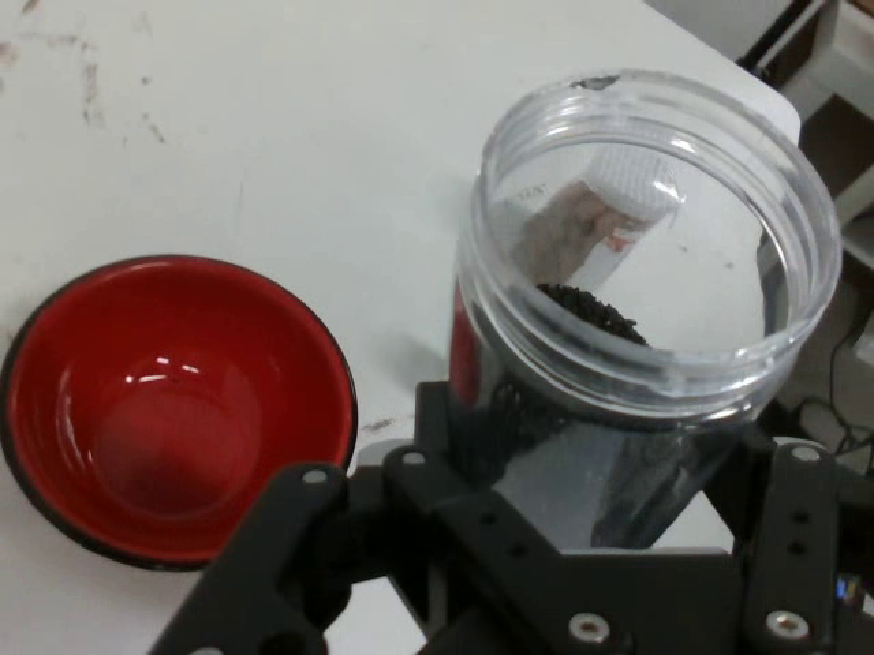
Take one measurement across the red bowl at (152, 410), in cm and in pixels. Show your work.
Real size ≈ 15.3 cm
Opposite edges: (30, 499), (305, 305)
Size in pixels = √((305 − 30)² + (499 − 305)²) = 337 px
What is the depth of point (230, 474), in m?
0.422
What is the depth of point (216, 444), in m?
0.427
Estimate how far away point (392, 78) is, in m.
0.631
